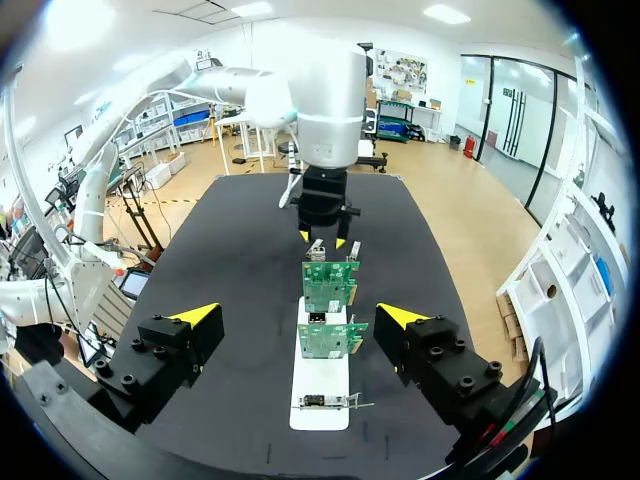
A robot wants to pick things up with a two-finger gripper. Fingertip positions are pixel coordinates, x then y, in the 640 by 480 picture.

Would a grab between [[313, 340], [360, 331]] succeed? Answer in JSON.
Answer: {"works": false, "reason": "finger_hits_object"}

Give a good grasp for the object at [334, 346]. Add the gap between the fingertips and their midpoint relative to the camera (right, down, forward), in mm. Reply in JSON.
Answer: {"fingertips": [[288, 337], [370, 332]], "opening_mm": 84, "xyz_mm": [25, 105, 195]}

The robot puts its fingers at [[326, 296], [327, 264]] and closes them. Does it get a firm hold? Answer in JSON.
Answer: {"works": true}

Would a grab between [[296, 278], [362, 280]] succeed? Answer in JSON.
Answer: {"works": true}

